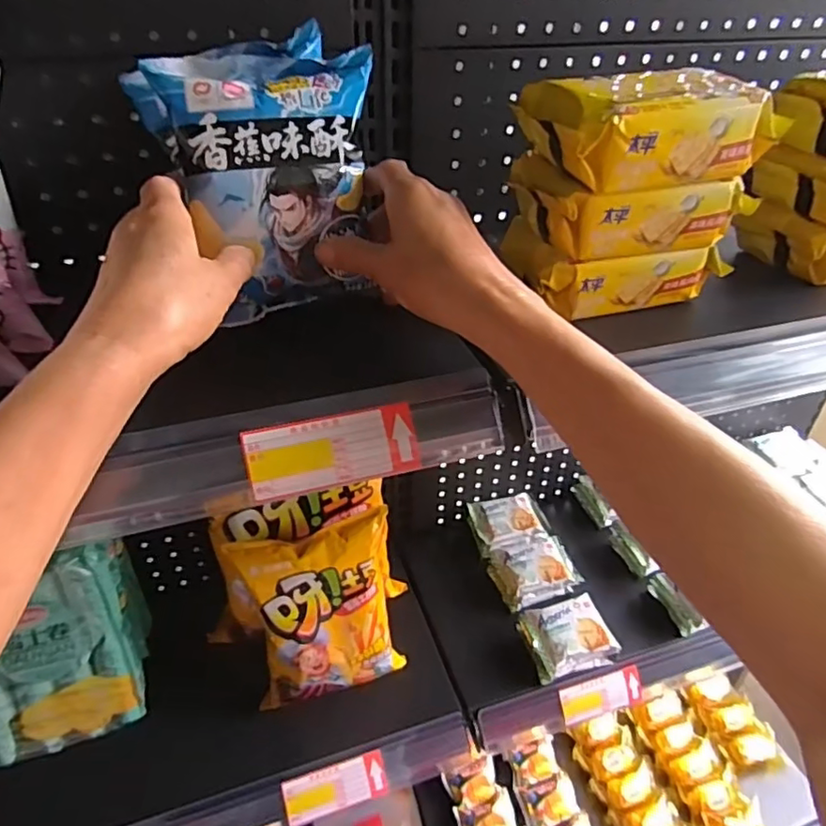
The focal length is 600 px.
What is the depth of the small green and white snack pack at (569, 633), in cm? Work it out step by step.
Edge pixels: (529, 650), (607, 626)
Physical span ≈ 9.0 cm
Span in pixels = √((607 − 529)² + (650 − 626)²) = 82 px
Depth = focal length × physical span ÷ span in pixels = 600 × 9.0 ÷ 82 = 65.9 cm
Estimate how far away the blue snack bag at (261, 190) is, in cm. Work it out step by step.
Edge pixels: (246, 43), (246, 325)
Physical span ≈ 18.4 cm
Span in pixels = 325 − 43 = 282 px
Depth = focal length × physical span ÷ span in pixels = 600 × 18.4 ÷ 282 = 39.1 cm
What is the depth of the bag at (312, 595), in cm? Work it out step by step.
Edge pixels: (240, 622), (402, 582)
Physical span ≈ 16.4 cm
Span in pixels = √((402 − 240)² + (622 − 582)²) = 167 px
Depth = focal length × physical span ÷ span in pixels = 600 × 16.4 ÷ 167 = 58.9 cm
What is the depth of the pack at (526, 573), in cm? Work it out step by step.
Edge pixels: (492, 582), (568, 556)
Physical span ≈ 9.7 cm
Span in pixels = √((568 − 492)² + (582 − 556)²) = 80 px
Depth = focal length × physical span ÷ span in pixels = 600 × 9.7 ÷ 80 = 72.8 cm
